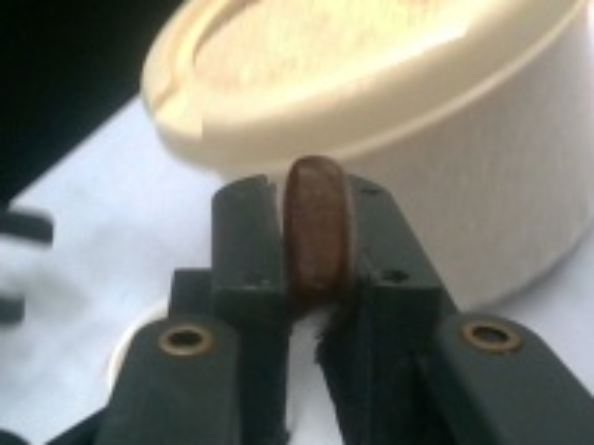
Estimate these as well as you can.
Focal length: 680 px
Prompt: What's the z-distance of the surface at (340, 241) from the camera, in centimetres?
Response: 8.6 cm

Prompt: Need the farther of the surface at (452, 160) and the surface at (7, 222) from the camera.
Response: the surface at (7, 222)

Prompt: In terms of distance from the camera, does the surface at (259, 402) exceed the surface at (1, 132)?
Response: no

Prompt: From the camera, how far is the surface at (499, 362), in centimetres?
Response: 7.0 cm

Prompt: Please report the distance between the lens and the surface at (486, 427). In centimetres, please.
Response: 6.2 cm

